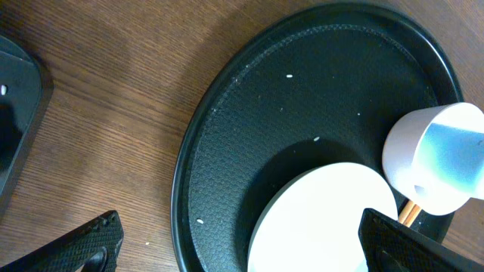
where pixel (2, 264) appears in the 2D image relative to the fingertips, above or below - below
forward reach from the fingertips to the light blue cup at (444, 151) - 0.13 meters
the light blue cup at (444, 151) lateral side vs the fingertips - right
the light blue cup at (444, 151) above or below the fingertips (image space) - above
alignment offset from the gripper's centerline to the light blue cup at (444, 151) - 0.19 meters right, then 0.04 meters down
